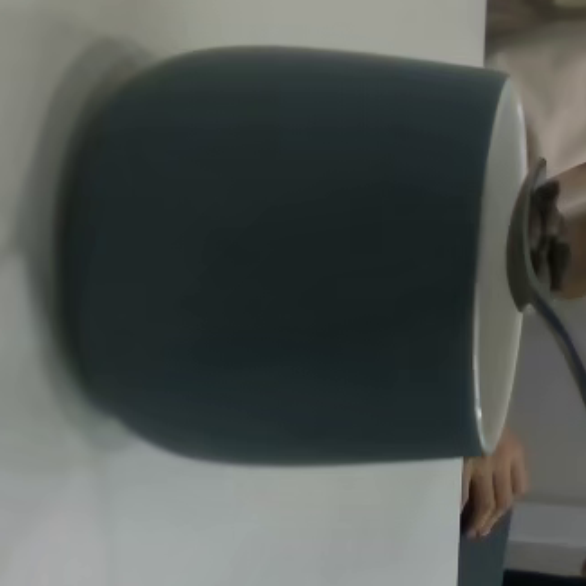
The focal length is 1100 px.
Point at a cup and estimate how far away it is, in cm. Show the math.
Position in the image: (282, 274)
Edge pixels: (287, 464), (292, 50)
Size in pixels = √((292 − 287)² + (464 − 50)²) = 414 px
Real size ≈ 9.0 cm
Distance = focal length × real size ÷ size in pixels = 1100 × 9.0 ÷ 414 = 23.9 cm
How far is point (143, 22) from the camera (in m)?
0.270
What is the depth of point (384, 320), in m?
0.218
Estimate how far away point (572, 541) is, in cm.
147.4
